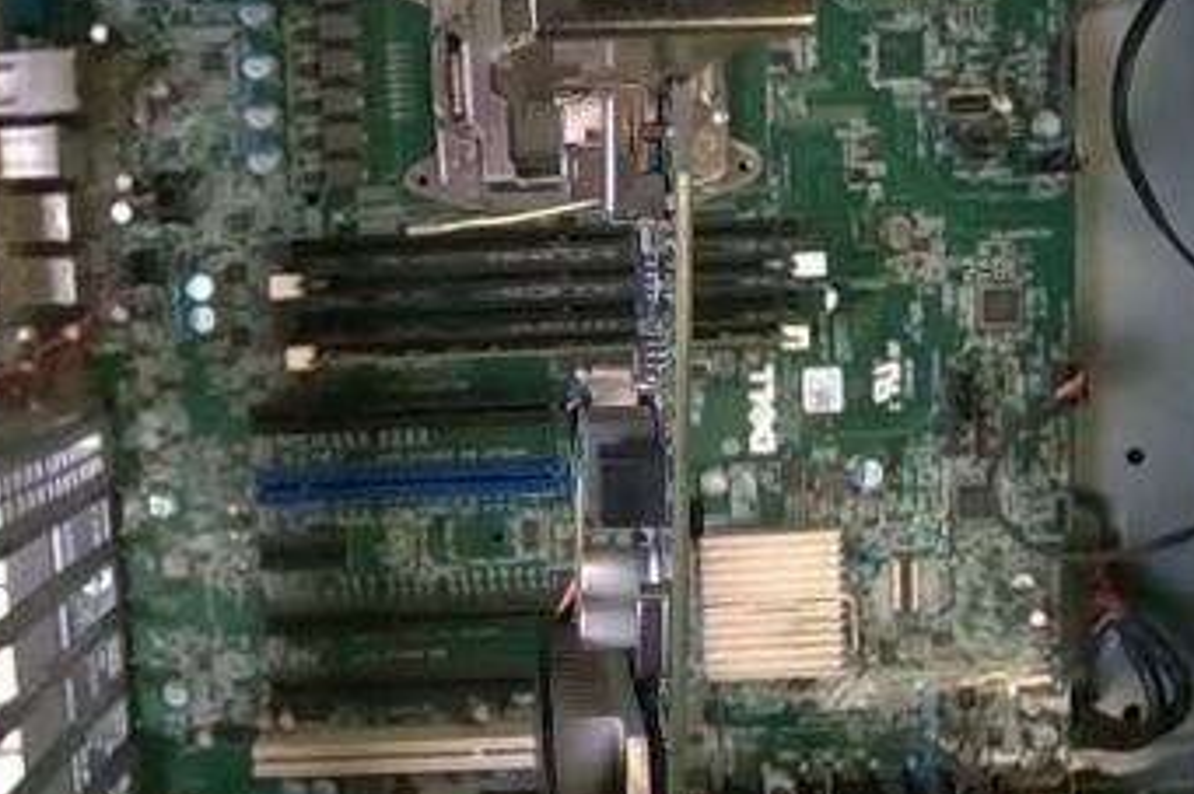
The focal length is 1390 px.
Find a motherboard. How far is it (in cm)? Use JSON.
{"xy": [393, 278], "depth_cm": 39.9}
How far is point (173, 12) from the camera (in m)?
0.394
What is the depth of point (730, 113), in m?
0.396
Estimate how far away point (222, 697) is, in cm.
41.9
